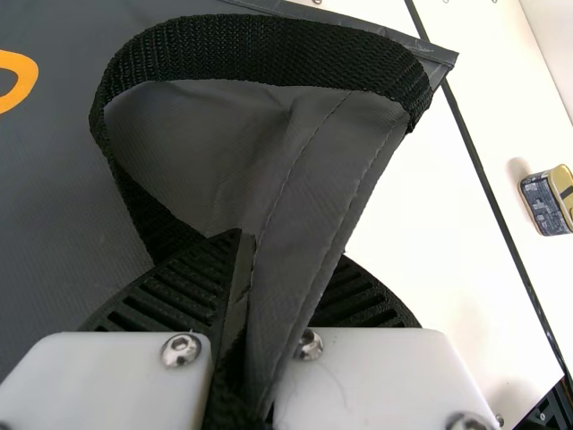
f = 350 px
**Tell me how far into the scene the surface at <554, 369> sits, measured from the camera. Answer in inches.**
~17.2 inches

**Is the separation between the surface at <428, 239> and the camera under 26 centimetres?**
no

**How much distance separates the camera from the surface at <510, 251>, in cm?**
~46.7 centimetres

